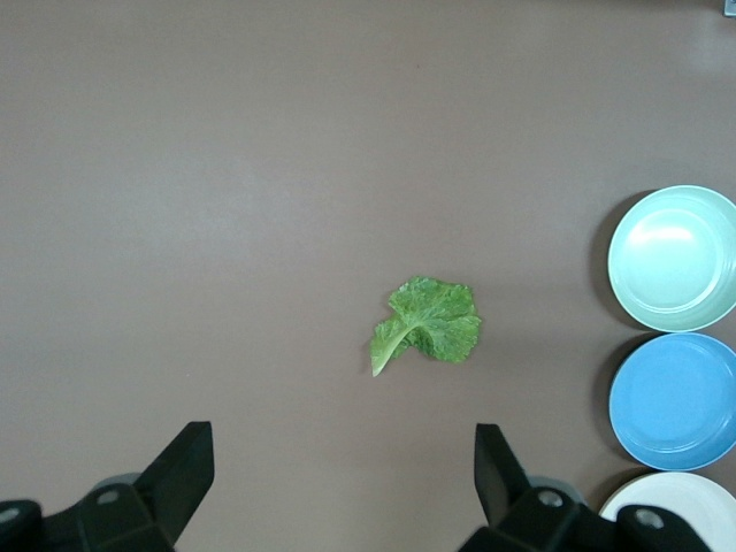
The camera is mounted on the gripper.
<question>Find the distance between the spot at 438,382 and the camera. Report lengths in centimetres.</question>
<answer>Approximately 63.2 cm</answer>
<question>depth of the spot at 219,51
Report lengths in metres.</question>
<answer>Approximately 0.592 m</answer>
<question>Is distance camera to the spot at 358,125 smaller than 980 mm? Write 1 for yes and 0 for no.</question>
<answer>1</answer>
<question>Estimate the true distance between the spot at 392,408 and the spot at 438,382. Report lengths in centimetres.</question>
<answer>Approximately 7.6 cm</answer>
